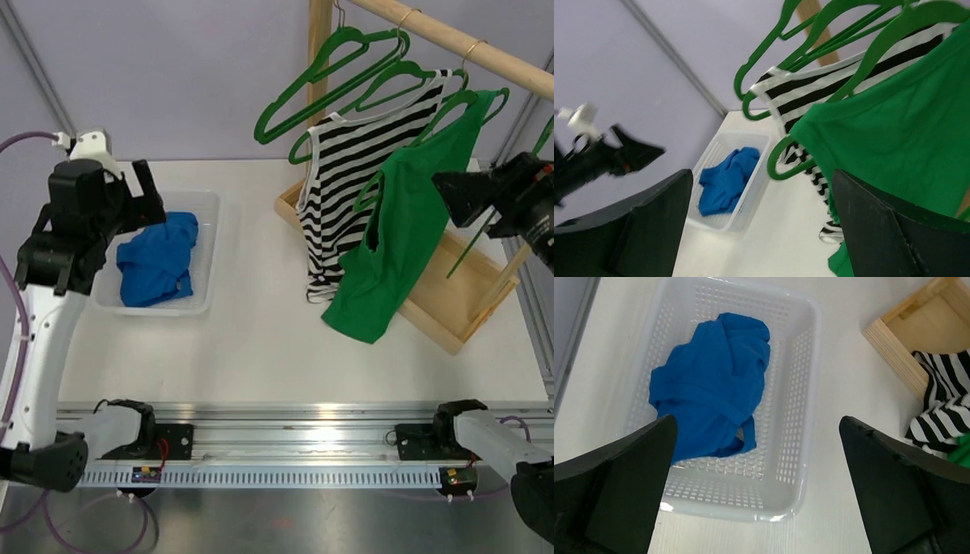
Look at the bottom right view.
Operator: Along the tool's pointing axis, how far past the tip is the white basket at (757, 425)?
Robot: About 18.2 centimetres.
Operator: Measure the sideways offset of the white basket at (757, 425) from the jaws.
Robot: 1.1 centimetres to the left.
